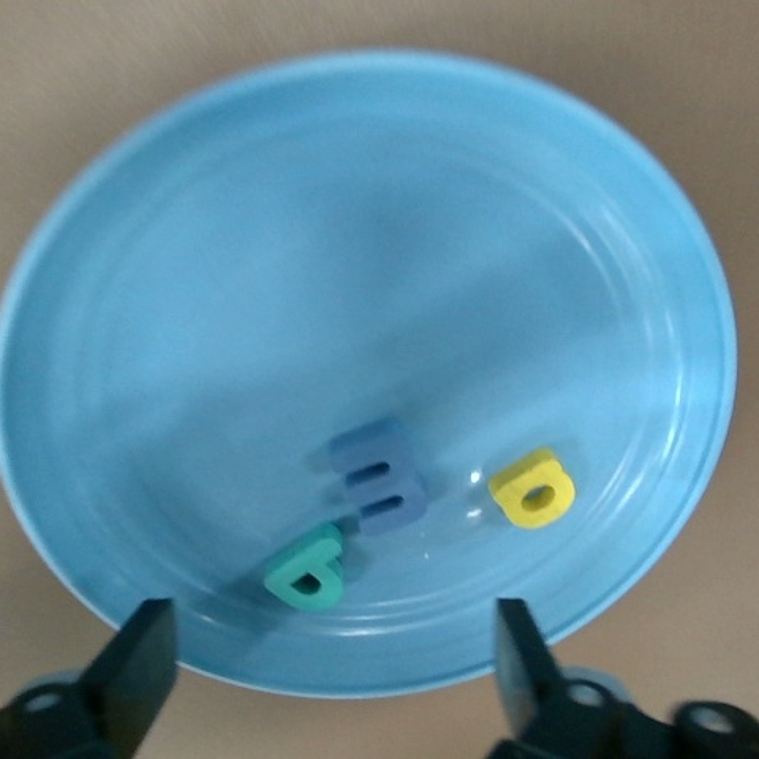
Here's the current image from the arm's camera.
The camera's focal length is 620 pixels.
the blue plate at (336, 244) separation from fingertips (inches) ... 3.9
